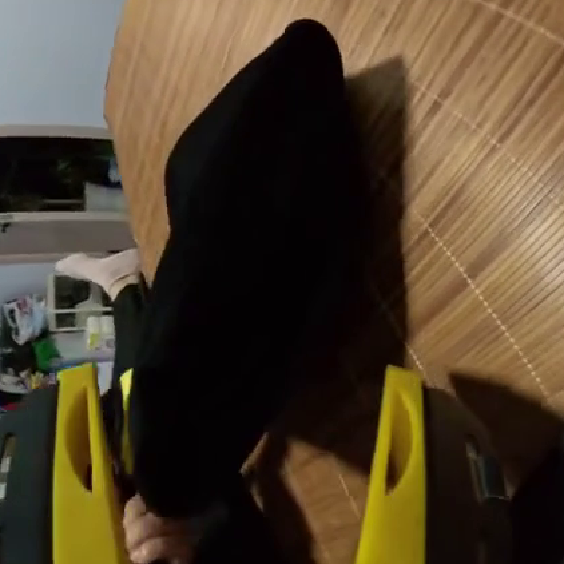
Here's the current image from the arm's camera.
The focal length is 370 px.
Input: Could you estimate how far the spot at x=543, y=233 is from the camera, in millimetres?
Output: 168 millimetres.
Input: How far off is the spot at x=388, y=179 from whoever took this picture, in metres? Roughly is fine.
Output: 0.25 metres.
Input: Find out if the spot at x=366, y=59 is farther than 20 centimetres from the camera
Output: Yes.
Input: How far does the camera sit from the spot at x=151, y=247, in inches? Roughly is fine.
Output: 30 inches.
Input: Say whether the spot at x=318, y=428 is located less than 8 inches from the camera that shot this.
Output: No.
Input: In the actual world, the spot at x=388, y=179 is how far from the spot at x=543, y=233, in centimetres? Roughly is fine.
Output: 11 centimetres.
